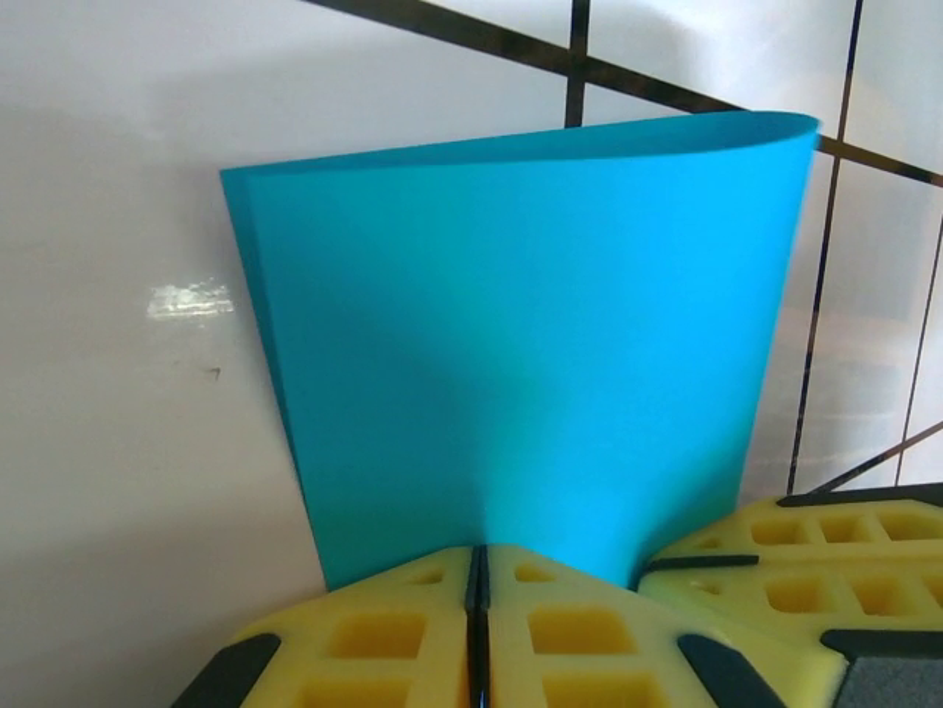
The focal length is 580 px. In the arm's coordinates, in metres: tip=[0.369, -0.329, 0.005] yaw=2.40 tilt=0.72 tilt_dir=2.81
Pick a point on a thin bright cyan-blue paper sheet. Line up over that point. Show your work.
Thin bright cyan-blue paper sheet: at (516, 328)
Going straight down, the gripper lands at: (474, 567)
Gap right in the picture ≈ -0.002 m
Gap up in the picture ≈ 0.040 m
Picture right, in the arm's axes = (cos(yaw), sin(yaw)) = (cos(2.40), sin(2.40)) = (-0.737, 0.675)
Picture up, in the arm's axes = (-sin(yaw), cos(yaw)) = (-0.675, -0.737)
Move = gap right × picture right + gap up × picture up = -0.002 × (-0.737, 0.675) + 0.040 × (-0.675, -0.737) = (-0.026, -0.031) m
Target = tip + move = (0.369, -0.329) + (-0.026, -0.031) = (0.343, -0.360) m
Length of the move = √((-0.026)² + (-0.031)²) = 0.040 m
Already lined up (within 0.02 m)? 0.040 ≥ 0.02, so no
